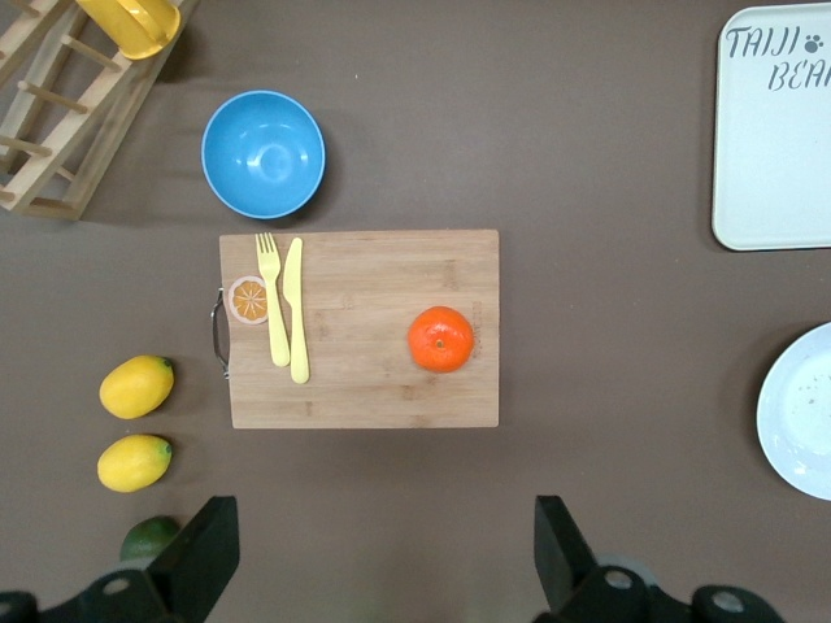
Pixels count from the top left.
Prompt: how wide would u say the orange seen at [439, 336] is
Report lengths in cm. Number only.
Response: 7.1

Prompt: What's the distance to the orange seen at [439, 336] from the camera position in cm? Number only.
Response: 54.2

Prompt: how far apart the plate seen at [795, 399] and the orange seen at [439, 336]
Report lengths in cm. Number only.
Response: 44.6

Prompt: Range to the plate seen at [795, 399] in cm? Number only.
Response: 60.5

